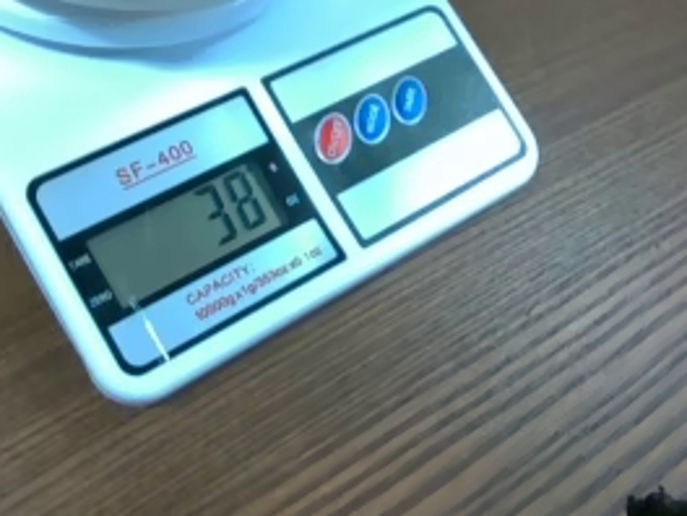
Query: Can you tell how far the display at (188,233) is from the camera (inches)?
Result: 8.7 inches
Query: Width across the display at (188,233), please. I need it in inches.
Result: 0.7 inches
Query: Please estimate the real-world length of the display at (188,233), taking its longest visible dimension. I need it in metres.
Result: 0.049 metres
